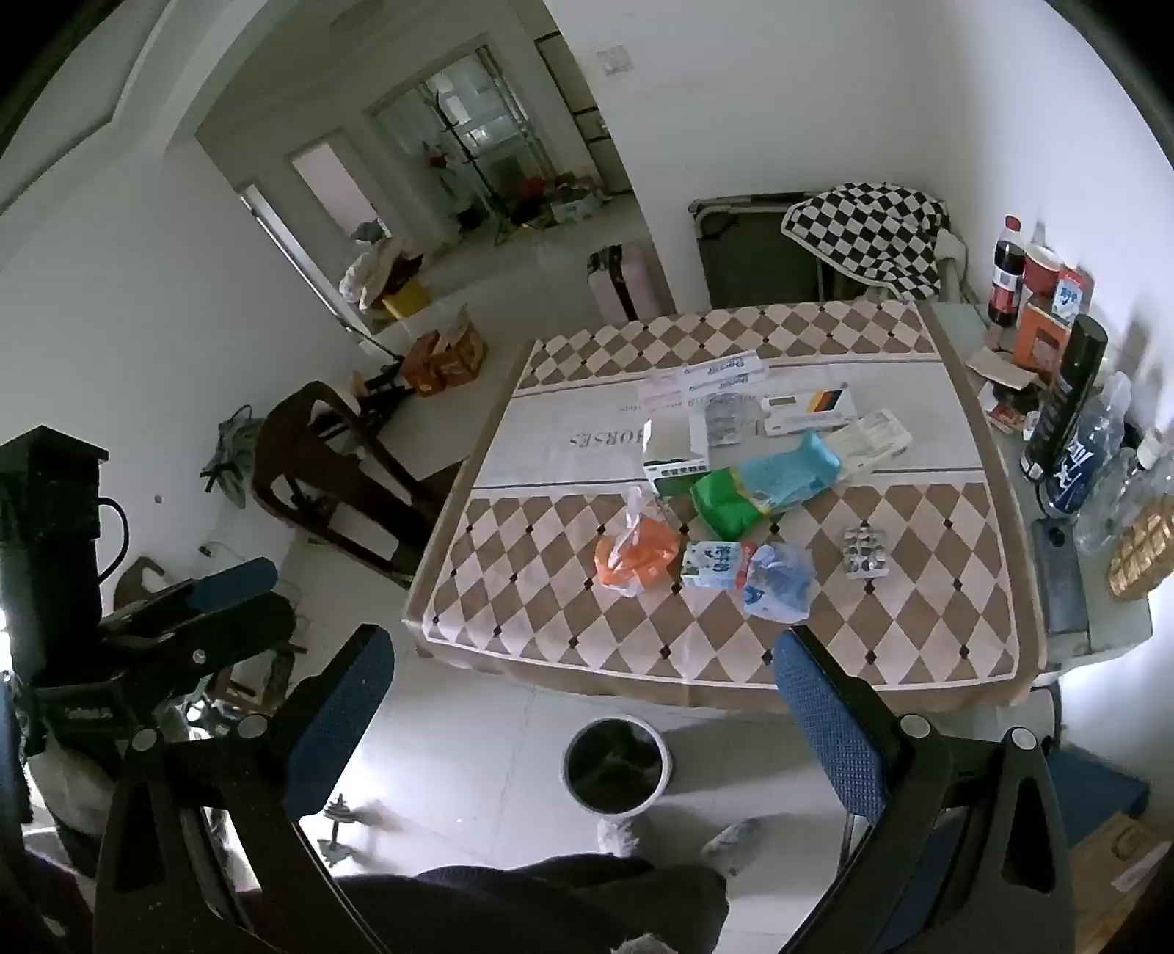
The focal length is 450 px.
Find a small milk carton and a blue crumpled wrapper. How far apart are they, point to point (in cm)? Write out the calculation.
Small milk carton: pixel (710, 564), depth ≈ 50.1 cm
Blue crumpled wrapper: pixel (779, 583), depth ≈ 45.6 cm
Gap in the image plane ≈ 7.1 cm
Depth gap = 50.1 - 45.6 = 4.5 cm
Straight-line distance = √(gap in the image plane² + depth gap²) = √(7.1² + 4.5²) = 8.4 cm
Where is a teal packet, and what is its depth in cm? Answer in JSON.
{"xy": [789, 470], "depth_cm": 53.0}
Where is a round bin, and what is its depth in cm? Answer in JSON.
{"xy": [615, 765], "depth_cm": 93.9}
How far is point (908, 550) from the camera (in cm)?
41.7
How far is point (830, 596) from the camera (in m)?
0.431
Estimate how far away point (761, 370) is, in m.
0.650
